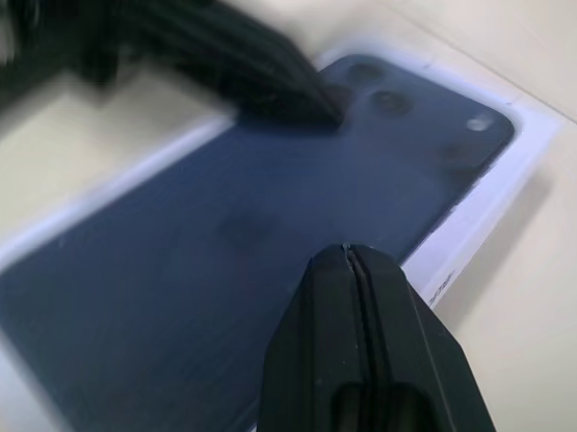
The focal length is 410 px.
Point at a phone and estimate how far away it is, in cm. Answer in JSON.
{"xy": [174, 402], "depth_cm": 8.8}
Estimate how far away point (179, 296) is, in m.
0.104
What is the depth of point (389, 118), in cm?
13.9
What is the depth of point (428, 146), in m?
0.133
